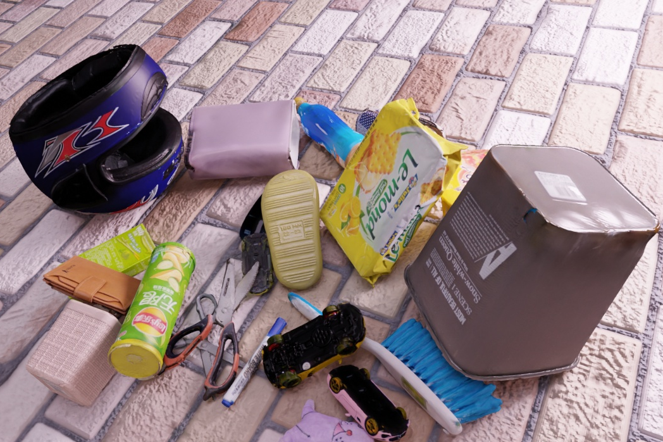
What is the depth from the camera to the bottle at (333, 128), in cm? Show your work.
Edges: (294, 100), (356, 149)
Physical size across the view: about 14.7 cm
Size in pixels = sqrt((356 - 294)^2 + (149 - 100)^2) = 79 px
Focal length: about 580 px
Distance from the camera = focal length * physical size / size in pixels = 580 * 14.7 / 79 = 107.9 cm
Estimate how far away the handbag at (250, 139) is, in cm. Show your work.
Edges: (187, 142), (300, 134)
Physical size across the view: about 20.7 cm
Size in pixels = sqrt((300 - 187)^2 + (142 - 134)^2) = 113 px
Distance from the camera = focal length * physical size / size in pixels = 580 * 20.7 / 113 = 106.2 cm
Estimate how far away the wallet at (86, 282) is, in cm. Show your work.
Edges: (47, 272), (130, 305)
Physical size across the view: about 13.5 cm
Size in pixels = sqrt((130 - 47)^2 + (305 - 272)^2) = 89 px
Distance from the camera = focal length * physical size / size in pixels = 580 * 13.5 / 89 = 88.0 cm
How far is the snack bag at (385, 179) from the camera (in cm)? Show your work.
Edges: (428, 127), (346, 256)
Physical size across the view: about 22.4 cm
Size in pixels = sqrt((428 - 346)^2 + (256 - 127)^2) = 153 px
Distance from the camera = focal length * physical size / size in pixels = 580 * 22.4 / 153 = 84.9 cm
